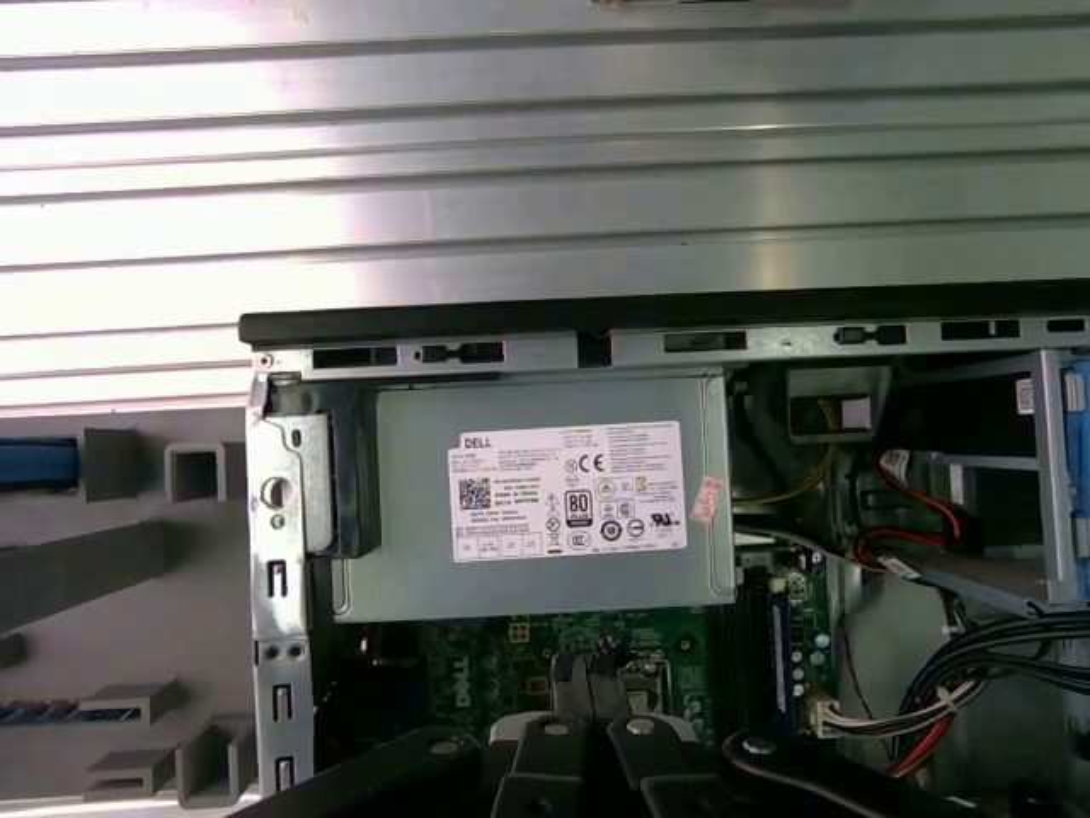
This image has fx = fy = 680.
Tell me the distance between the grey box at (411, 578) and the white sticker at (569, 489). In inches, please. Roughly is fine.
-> 2 inches
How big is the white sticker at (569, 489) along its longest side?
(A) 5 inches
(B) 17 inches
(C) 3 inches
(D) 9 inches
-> C
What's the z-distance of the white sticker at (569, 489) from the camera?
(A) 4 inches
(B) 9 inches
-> B
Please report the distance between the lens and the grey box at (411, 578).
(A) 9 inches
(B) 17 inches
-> A
